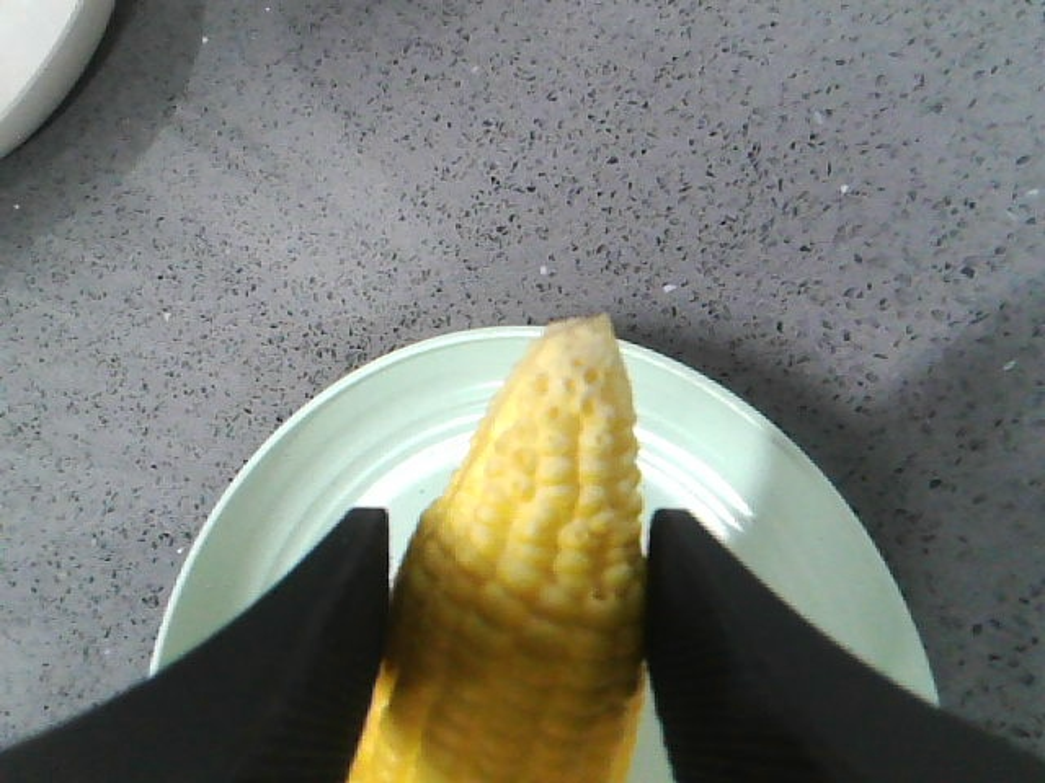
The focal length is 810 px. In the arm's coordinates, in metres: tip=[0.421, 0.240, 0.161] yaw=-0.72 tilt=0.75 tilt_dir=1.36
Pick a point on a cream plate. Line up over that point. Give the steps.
Cream plate: at (382, 439)
Going straight down, the gripper lands at: (525, 564)
Gap right in the picture ≈ -0.075 m
Gap up in the picture ≈ 0.035 m
Picture right, in the arm's axes = (cos(yaw), sin(yaw)) = (cos(-0.72), sin(-0.72)) = (0.752, -0.659)
Picture up, in the arm's axes = (-sin(yaw), cos(yaw)) = (0.659, 0.752)
Move = gap right × picture right + gap up × picture up = -0.075 × (0.752, -0.659) + 0.035 × (0.659, 0.752) = (-0.033, 0.076) m
Goal = tip + move = (0.421, 0.240) + (-0.033, 0.076) = (0.388, 0.316) m
Distance to move = √((-0.033)² + 0.076²) = 0.083 m
Lined up before moving (within 0.02 m)? 0.083 ≥ 0.02, so no
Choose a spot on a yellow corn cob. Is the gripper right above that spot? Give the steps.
Yellow corn cob: at (510, 681)
Going straight down, the gripper lands at: (525, 564)
Gap right in the picture ≈ 0.000 m
Gap up in the picture ≈ -0.016 m
Picture right, in the arm's axes = (cos(yaw), sin(yaw)) = (cos(-0.72), sin(-0.72)) = (0.752, -0.659)
Picture up, in the arm's axes = (-sin(yaw), cos(yaw)) = (0.659, 0.752)
Move = gap right × picture right + gap up × picture up = 0.000 × (0.752, -0.659) + (-0.016) × (0.659, 0.752) = (-0.011, -0.012) m
Goal = tip + move = (0.421, 0.240) + (-0.011, -0.012) = (0.410, 0.228) m
Distance to move = √((-0.011)² + (-0.012)²) = 0.016 m
Lined up (within 0.02 m)? 0.016 < 0.02, so yes
